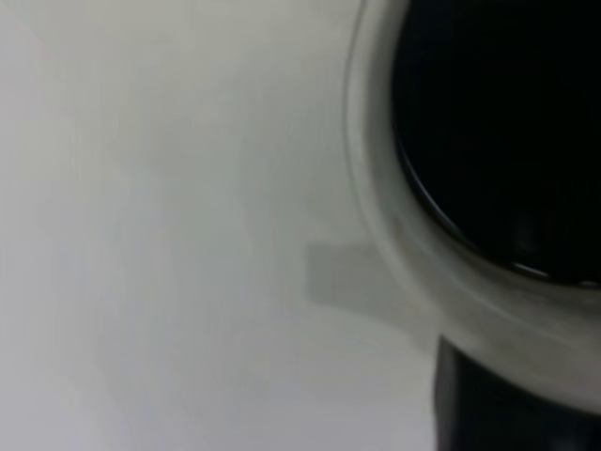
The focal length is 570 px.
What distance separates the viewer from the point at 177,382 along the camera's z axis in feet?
0.840

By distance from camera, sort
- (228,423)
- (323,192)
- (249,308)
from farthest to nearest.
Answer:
(228,423) → (249,308) → (323,192)

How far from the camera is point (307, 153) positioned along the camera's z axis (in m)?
0.211

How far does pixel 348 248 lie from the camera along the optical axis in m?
0.215

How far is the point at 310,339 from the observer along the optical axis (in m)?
0.228

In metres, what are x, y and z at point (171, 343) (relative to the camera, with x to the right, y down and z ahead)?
(-0.059, 0.048, 0.250)

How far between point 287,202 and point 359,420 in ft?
0.306

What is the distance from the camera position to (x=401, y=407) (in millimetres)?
226

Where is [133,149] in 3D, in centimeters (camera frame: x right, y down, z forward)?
(-6.9, -3.3, 22.9)

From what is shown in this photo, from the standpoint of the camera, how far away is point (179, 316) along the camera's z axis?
24.4cm

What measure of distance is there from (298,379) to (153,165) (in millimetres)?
104

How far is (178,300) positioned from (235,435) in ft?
0.220

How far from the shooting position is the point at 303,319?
8.91 inches

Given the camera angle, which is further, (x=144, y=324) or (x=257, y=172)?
(x=144, y=324)

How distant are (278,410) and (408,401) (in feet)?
0.184

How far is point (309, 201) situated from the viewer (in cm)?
21.3

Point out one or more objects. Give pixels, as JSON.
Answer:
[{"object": "coffee", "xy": [507, 132]}]
